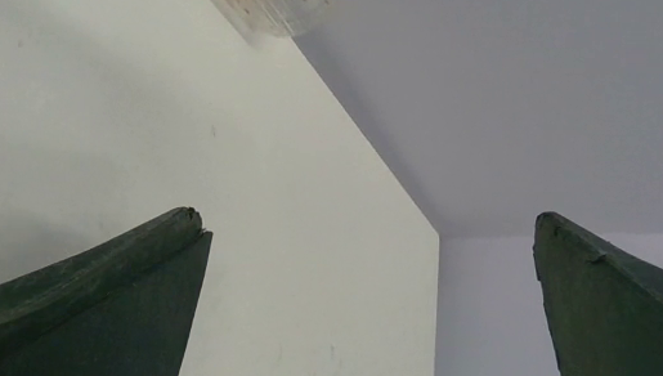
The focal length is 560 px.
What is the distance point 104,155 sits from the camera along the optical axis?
0.678 feet

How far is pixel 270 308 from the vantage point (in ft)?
0.998

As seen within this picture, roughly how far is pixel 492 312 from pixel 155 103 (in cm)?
53.7

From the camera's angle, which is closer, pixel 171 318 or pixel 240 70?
pixel 171 318

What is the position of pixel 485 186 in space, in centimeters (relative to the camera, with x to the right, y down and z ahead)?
(15.4, -0.2, 54.0)

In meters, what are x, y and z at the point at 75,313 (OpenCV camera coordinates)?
(-0.040, 0.020, 0.093)

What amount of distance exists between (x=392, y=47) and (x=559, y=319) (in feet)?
0.859

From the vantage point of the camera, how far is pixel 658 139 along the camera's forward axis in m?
0.417

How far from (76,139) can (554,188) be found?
1.474 feet

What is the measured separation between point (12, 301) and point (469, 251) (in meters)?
0.653

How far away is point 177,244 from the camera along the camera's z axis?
133 millimetres

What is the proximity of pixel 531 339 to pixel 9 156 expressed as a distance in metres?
0.592

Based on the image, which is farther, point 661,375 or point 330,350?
point 330,350

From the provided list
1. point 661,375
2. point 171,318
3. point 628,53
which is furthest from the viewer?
point 628,53

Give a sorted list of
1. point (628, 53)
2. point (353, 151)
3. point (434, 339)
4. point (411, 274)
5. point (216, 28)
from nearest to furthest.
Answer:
point (216, 28) < point (628, 53) < point (353, 151) < point (411, 274) < point (434, 339)

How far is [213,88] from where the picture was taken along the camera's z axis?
10.48 inches

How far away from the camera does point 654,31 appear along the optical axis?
30.8cm

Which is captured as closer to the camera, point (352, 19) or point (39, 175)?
point (39, 175)

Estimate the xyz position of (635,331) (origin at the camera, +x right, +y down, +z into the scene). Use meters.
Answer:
(0.048, 0.023, 0.084)

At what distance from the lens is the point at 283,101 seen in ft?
1.076

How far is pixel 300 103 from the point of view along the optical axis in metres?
0.349

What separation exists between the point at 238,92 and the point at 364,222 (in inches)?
7.26

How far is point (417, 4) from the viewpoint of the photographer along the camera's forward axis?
31.5 cm
